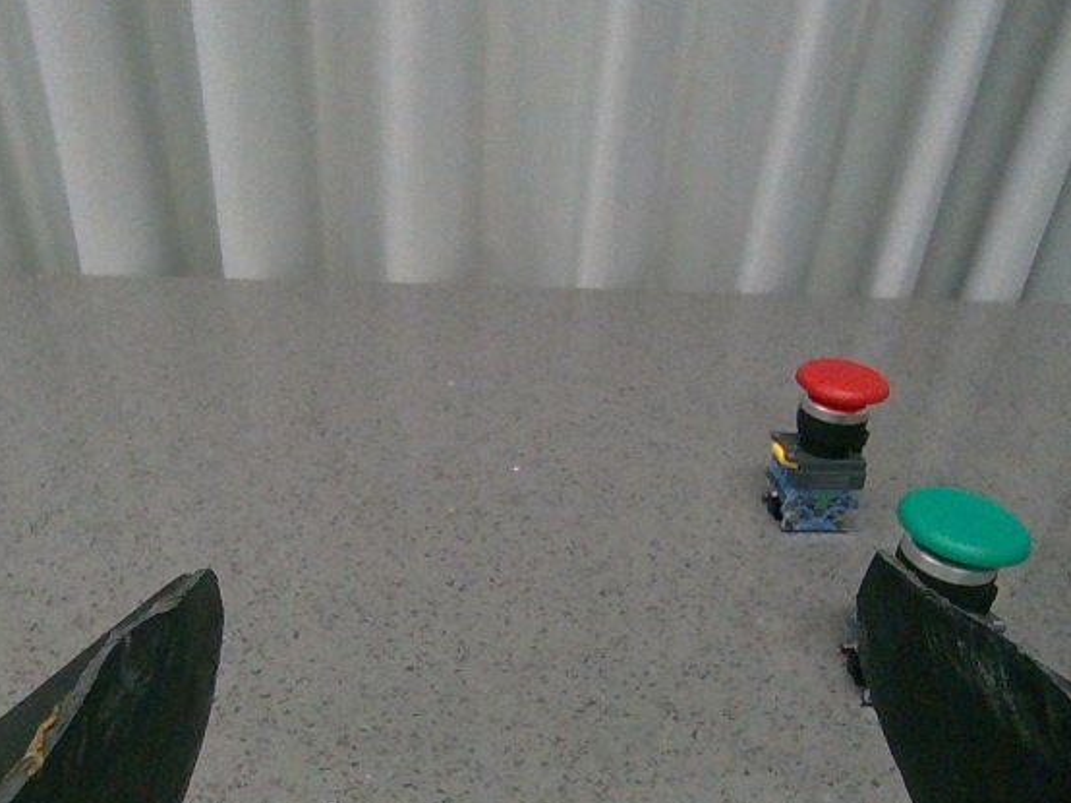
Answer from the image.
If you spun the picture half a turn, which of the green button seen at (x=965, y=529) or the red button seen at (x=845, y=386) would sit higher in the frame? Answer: the green button
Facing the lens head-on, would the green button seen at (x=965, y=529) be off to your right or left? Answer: left
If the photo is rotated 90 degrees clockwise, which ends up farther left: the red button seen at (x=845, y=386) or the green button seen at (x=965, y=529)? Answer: the green button
